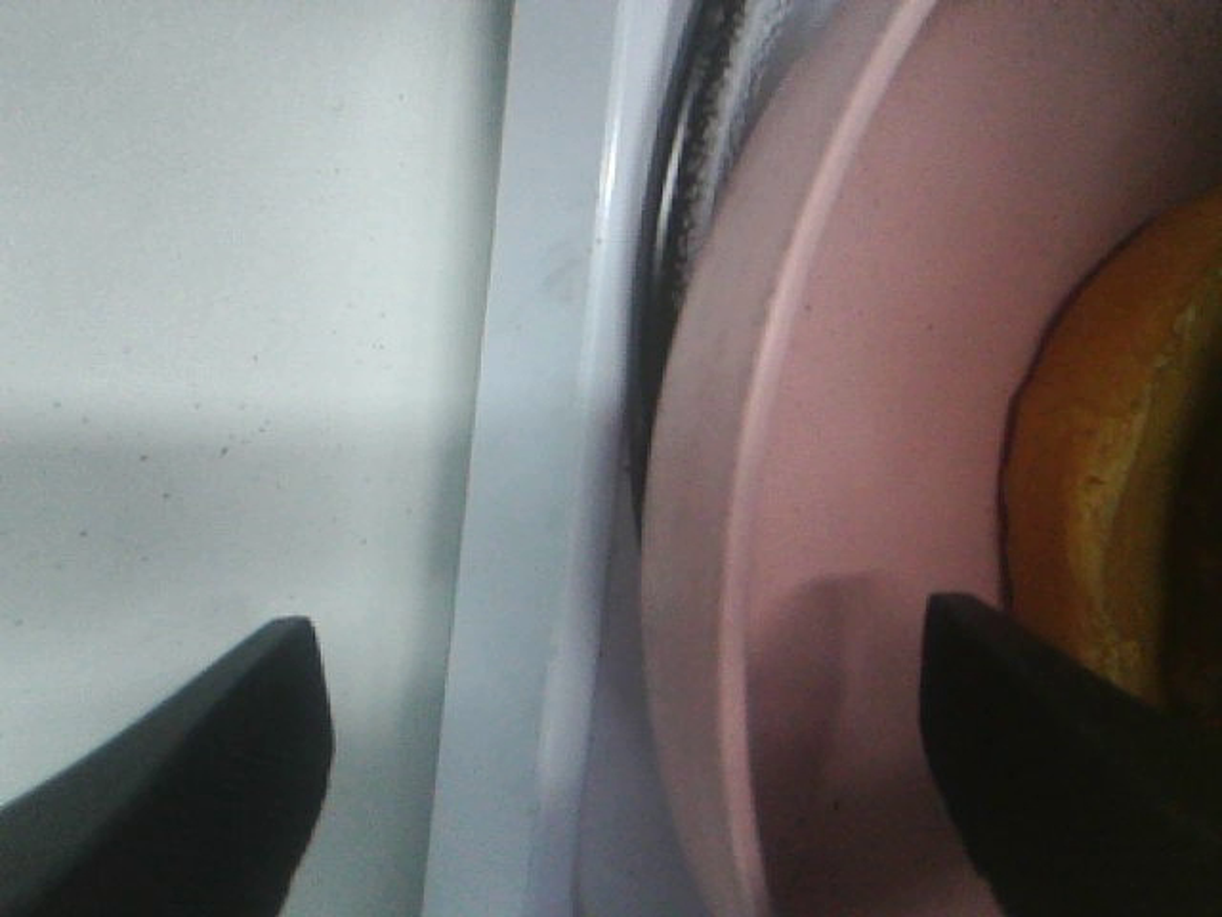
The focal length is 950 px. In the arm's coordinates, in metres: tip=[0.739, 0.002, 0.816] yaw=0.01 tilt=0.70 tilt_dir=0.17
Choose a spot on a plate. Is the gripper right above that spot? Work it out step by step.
Plate: pixel (860, 480)
Spot straight below the gripper: (533, 623)
Error right in the image ≈ 0.044 m
Error up in the image ≈ 0.017 m
Image right, in the arm's axes = (cos(yaw), sin(yaw)) = (cos(0.01), sin(0.01)) = (1.000, 0.010)
Image up, in the arm's axes = (-sin(yaw), cos(yaw)) = (-0.010, 1.000)
Move = error right × image right + error up × image up = 0.044 × (1.000, 0.010) + 0.017 × (-0.010, 1.000) = (0.044, 0.017) m
Target = tip + move = (0.739, 0.002) + (0.044, 0.017) = (0.783, 0.019) m
Distance to move = √(0.044² + 0.017²) = 0.047 m
Lined up (within 0.02 m)? 0.047 ≥ 0.02, so no
